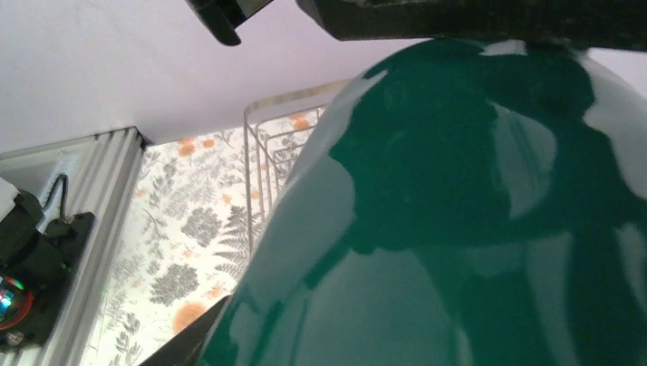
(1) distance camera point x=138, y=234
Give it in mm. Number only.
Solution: 573
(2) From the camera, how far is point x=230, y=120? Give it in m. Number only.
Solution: 0.763
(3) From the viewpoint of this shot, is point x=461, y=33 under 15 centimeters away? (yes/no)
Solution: Yes
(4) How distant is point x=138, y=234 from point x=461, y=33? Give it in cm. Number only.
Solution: 59.1
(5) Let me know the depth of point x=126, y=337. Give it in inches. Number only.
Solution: 18.3
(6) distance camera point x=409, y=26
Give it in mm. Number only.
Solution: 78
